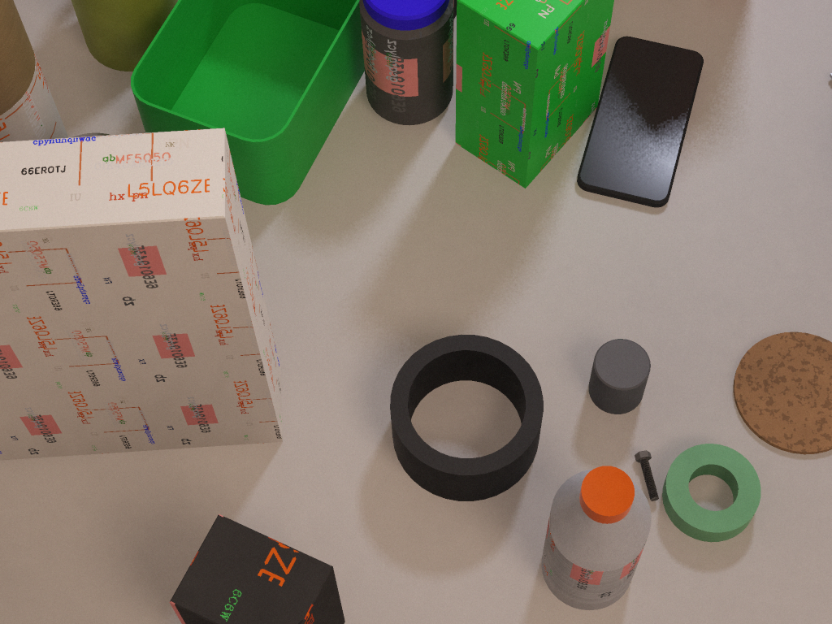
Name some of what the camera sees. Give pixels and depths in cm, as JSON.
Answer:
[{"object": "bottle", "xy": [595, 538], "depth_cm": 85.6}, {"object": "phone", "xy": [640, 122], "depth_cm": 110.9}]

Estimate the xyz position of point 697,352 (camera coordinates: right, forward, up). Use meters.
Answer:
(0.194, 1.032, -0.028)

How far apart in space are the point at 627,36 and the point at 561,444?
338 millimetres

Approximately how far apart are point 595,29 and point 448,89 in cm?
13.4

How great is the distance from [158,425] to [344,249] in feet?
0.645

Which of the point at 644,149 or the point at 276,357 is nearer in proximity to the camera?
the point at 276,357

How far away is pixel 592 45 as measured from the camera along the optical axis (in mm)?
1031

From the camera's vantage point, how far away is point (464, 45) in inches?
39.37

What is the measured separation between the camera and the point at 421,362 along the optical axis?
97.9cm

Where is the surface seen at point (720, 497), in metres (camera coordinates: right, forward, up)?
(0.200, 0.984, -0.122)

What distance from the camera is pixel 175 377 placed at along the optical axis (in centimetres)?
90.5

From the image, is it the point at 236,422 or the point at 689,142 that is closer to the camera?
the point at 236,422

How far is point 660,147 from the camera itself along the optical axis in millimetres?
1099

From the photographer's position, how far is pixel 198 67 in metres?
1.146

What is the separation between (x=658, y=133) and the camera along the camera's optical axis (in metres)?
1.104

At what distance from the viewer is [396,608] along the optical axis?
954mm

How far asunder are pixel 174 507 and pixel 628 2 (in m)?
0.526

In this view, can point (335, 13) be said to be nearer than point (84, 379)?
No
